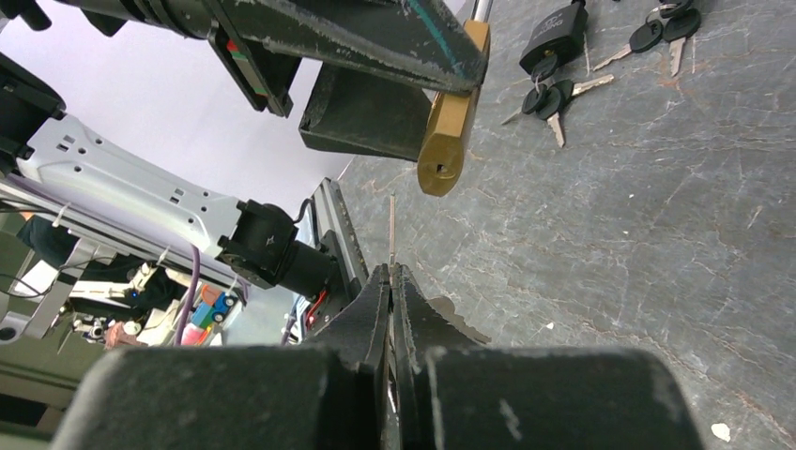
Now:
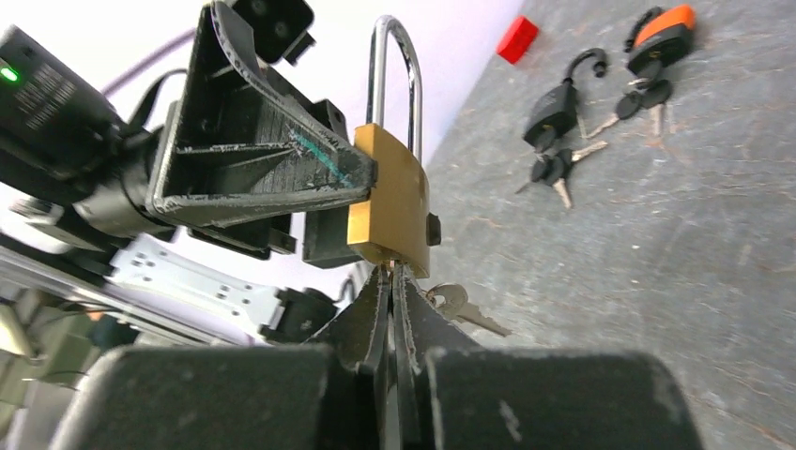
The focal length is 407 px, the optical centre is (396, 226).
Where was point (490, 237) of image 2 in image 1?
[469, 170]
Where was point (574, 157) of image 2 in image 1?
[574, 91]
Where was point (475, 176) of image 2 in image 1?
hidden
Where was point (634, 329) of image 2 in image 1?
[617, 282]
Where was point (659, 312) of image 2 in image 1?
[648, 267]
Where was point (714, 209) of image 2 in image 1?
[728, 163]
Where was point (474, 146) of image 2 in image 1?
hidden
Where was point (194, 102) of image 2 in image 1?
moved
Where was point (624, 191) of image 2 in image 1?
[627, 134]
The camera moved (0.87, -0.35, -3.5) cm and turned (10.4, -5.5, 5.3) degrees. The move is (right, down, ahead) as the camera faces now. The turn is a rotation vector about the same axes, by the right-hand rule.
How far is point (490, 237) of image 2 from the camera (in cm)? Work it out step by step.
In image 1: (469, 170)
Lens distortion: small
Corrected for the turn = (469, 170) rotated by (-10.4, 5.5, -5.3) degrees = (507, 235)
Shift in x = 507 - 490 = 17 px
Pixels from centre = 507 - 396 = 111 px
Depth = (focal length * move right - pixels from centre * move ahead) / shift = (407 * 0.87 - 111 * (-3.5)) / 17 = (354.09 - (-388.5)) / 17 = 742.59 / 17 = 43.7 cm
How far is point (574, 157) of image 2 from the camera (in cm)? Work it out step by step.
In image 1: (574, 91)
Lens distortion: small
Corrected for the turn = (574, 91) rotated by (-10.4, 5.5, -5.3) degrees = (603, 148)
Shift in x = 603 - 574 = 29 px
Pixels from centre = 603 - 396 = 207 px
Depth = (focal length * move right - pixels from centre * move ahead) / shift = (407 * 0.87 - 207 * (-3.5)) / 29 = (354.09 - (-724.5)) / 29 = 1078.59 / 29 = 37.2 cm
